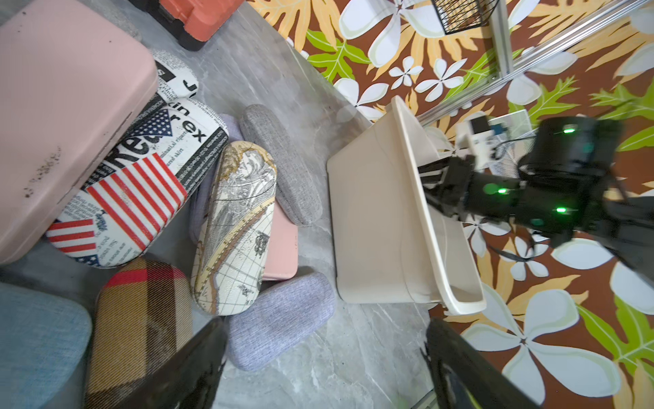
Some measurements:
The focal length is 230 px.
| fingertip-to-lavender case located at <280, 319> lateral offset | 49 millimeters to the left. |
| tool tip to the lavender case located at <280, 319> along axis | 105 millimeters. |
